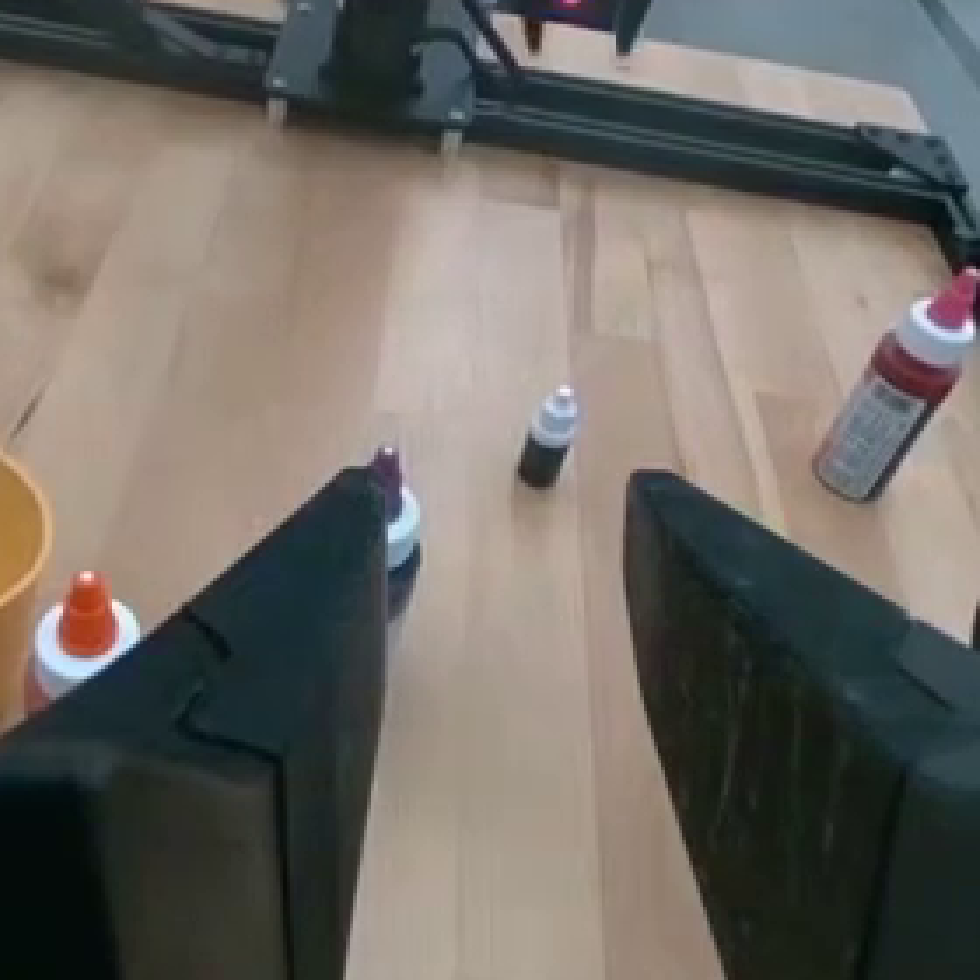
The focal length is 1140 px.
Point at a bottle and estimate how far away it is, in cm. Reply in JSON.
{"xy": [908, 379], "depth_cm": 48.2}
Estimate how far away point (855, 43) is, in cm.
310.0
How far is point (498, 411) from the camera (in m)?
0.528
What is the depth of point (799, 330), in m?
0.613
